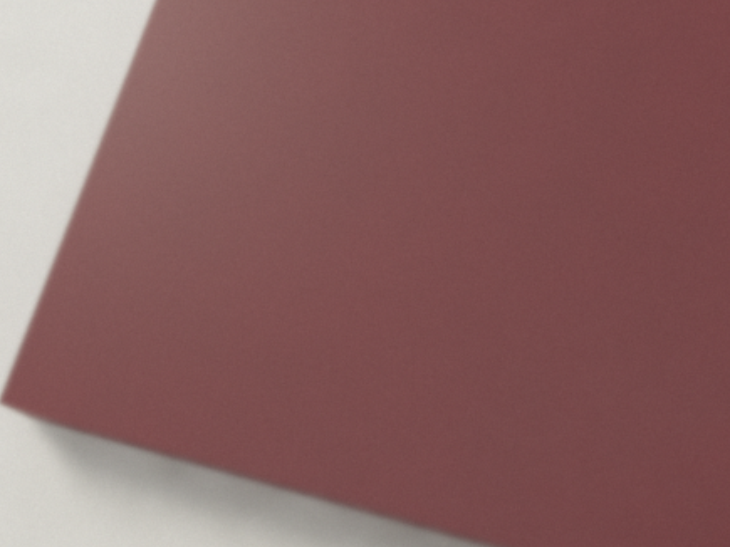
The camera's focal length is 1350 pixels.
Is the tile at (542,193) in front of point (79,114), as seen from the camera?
Yep

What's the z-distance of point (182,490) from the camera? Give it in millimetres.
157 millimetres

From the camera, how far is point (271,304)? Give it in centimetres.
15.3 centimetres

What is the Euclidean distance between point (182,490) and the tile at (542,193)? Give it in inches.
2.1 inches

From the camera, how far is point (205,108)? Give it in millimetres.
165 millimetres

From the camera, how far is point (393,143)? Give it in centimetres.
15.5 centimetres

